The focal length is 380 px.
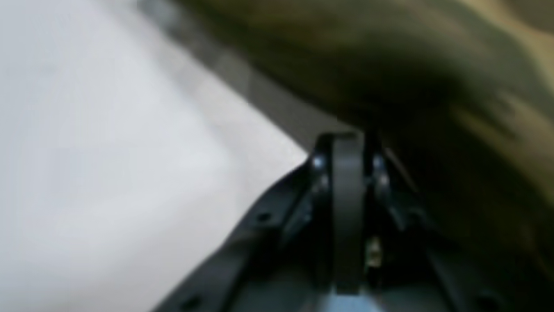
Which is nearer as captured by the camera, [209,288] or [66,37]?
[209,288]

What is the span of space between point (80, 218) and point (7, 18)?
0.07 metres

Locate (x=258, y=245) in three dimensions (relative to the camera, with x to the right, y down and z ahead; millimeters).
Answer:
(-3, 18, 76)

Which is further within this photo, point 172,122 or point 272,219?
point 172,122

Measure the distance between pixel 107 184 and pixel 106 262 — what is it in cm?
2.4

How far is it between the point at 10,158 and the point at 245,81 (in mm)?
74

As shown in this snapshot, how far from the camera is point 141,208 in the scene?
12.5 cm

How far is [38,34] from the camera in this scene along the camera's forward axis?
0.14 metres

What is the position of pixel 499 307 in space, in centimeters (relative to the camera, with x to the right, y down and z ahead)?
(3.6, 2.5, 5.5)

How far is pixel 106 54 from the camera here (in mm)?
137

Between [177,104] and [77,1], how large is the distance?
0.157 feet

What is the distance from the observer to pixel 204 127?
0.429 ft

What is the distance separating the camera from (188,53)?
13.6 cm

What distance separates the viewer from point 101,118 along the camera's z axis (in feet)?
0.43

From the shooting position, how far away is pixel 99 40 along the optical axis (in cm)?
13.8

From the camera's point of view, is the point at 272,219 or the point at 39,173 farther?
the point at 39,173

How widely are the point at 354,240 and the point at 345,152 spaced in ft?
0.07

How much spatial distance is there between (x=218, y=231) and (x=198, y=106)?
0.04 meters

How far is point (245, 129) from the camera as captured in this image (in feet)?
0.43

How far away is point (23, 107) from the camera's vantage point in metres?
0.13

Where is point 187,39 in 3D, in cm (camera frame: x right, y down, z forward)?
(-2.9, -3.9, 13.6)
